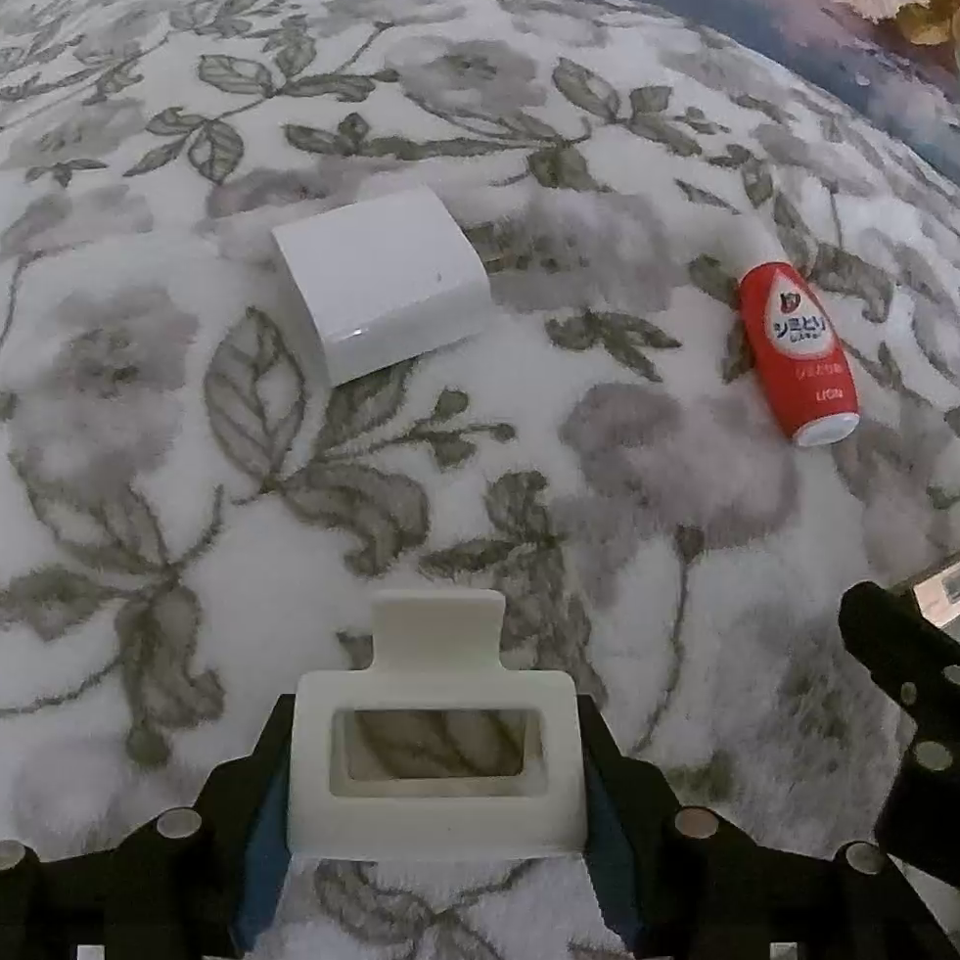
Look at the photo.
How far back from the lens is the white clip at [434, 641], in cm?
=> 10.5 cm
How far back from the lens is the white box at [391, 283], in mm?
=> 126 mm
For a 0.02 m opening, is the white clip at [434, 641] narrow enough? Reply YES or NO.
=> NO
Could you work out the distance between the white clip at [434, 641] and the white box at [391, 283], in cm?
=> 8.0 cm
